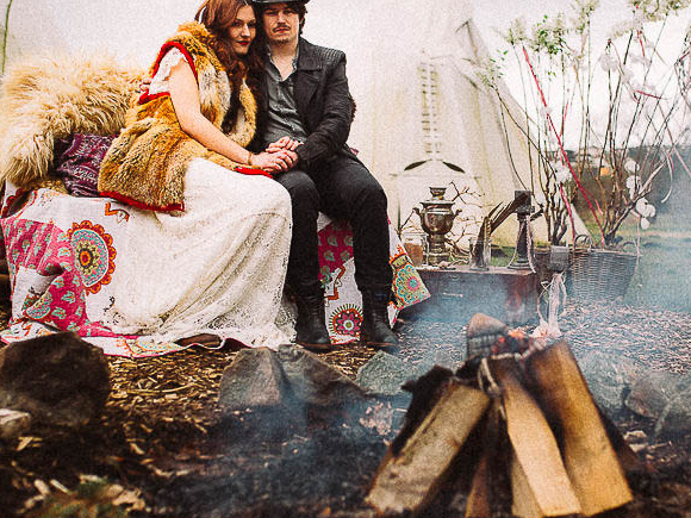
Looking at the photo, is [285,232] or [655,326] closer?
[285,232]

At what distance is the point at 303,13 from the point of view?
2509 millimetres

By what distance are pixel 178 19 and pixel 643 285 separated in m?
3.25

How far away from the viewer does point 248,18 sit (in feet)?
8.04

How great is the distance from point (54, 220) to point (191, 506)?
1592mm

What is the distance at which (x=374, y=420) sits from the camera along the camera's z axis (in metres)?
1.40

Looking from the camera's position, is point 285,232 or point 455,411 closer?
point 455,411

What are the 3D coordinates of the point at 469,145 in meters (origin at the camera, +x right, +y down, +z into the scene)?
(1.28, -1.16, 6.52)

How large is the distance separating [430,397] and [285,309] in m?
1.34

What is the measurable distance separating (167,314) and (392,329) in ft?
2.72

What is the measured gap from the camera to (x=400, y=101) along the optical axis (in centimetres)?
654

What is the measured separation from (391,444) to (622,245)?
3.14 metres

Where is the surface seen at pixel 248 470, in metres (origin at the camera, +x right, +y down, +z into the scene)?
(-0.17, 0.38, 1.18)

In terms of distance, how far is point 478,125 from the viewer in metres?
6.67

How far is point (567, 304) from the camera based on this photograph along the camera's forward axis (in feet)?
11.0

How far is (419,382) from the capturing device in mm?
1123

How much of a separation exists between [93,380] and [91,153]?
145cm

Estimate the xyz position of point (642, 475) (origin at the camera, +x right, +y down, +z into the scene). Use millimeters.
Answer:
(549, 401, 1145)

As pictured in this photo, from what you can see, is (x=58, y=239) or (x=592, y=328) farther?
(x=592, y=328)

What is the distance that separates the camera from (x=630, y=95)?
11.7 ft

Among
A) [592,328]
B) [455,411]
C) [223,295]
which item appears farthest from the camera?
[592,328]

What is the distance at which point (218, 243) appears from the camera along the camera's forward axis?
2.21 metres

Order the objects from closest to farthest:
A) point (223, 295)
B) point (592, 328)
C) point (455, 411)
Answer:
point (455, 411) → point (223, 295) → point (592, 328)
